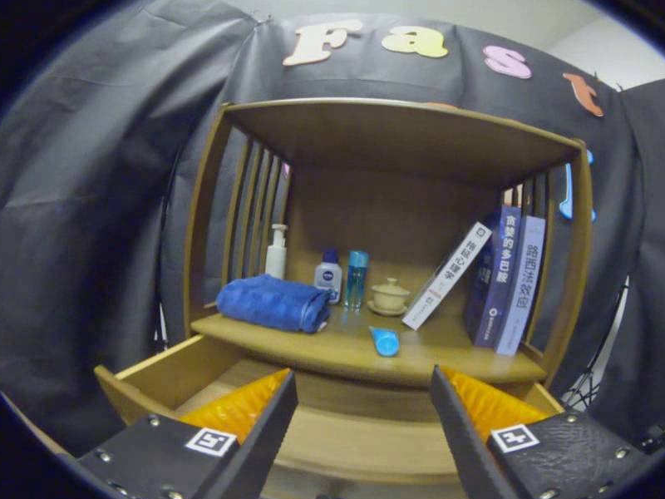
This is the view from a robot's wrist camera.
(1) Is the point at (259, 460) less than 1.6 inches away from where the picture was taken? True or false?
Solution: False
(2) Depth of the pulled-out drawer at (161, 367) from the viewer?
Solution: About 10.6 inches
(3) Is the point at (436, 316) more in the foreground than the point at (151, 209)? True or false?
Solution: True
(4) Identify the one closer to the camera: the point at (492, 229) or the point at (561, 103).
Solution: The point at (492, 229)
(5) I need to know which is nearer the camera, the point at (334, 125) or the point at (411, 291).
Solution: The point at (334, 125)
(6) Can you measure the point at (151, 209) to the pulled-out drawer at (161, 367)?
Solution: About 22.7 inches
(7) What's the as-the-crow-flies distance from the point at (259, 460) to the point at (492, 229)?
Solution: About 18.9 inches
